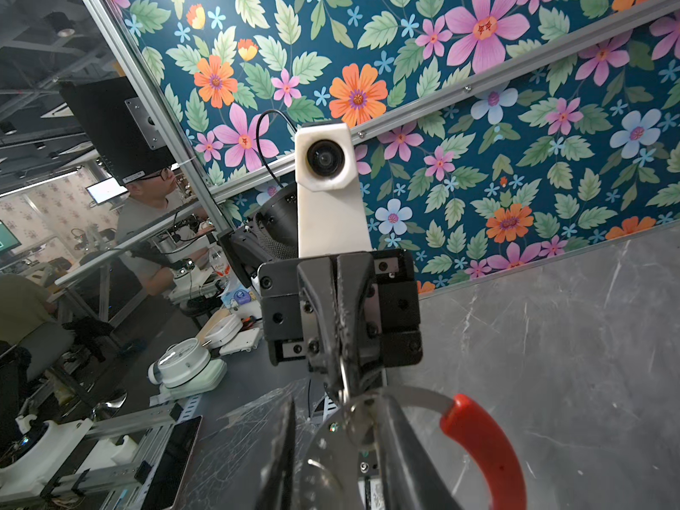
1. What depth would a depth sensor at the camera report for the point at (560, 109) (meters)?
0.571
2. What depth would a depth sensor at the camera report for the point at (429, 384) (meters)?
0.515
3. What depth would a depth sensor at the camera report for the point at (15, 409) (meters)?
0.627
4. What depth would a depth sensor at the camera report for the point at (171, 148) (meters)?
0.604
5. What depth would a depth sensor at the camera report for the point at (434, 222) (meters)?
0.693
